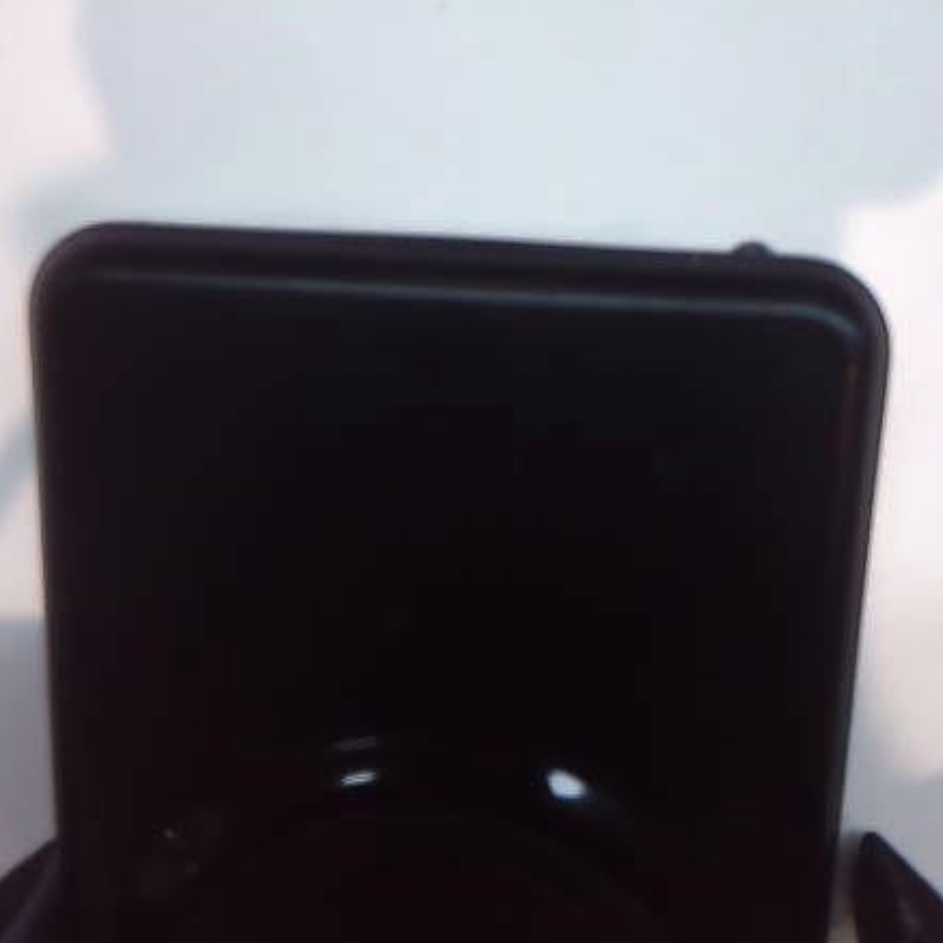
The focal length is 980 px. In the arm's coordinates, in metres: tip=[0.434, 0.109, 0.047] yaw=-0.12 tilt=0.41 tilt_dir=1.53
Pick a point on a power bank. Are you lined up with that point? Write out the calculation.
Power bank: pixel (452, 607)
Where the gripper would land: (468, 853)
Offset right in the image: about 0.000 m
Offset up in the image: about 0.028 m
Image right, in the arm's axes = (cos(yaw), sin(yaw)) = (cos(-0.12), sin(-0.12)) = (0.993, -0.120)
Image up, in the arm's axes = (-sin(yaw), cos(yaw)) = (0.120, 0.993)
Move = offset right * image right + offset up * image up = 0.000 * (0.993, -0.120) + 0.028 * (0.120, 0.993) = (0.003, 0.028) m
Target = tip + move = (0.434, 0.109) + (0.003, 0.028) = (0.437, 0.137) m
Length of the move = sqrt(0.003^2 + 0.028^2) = 0.028 m
Lined up (within 0.02 m)? 0.028 >= 0.02, so no
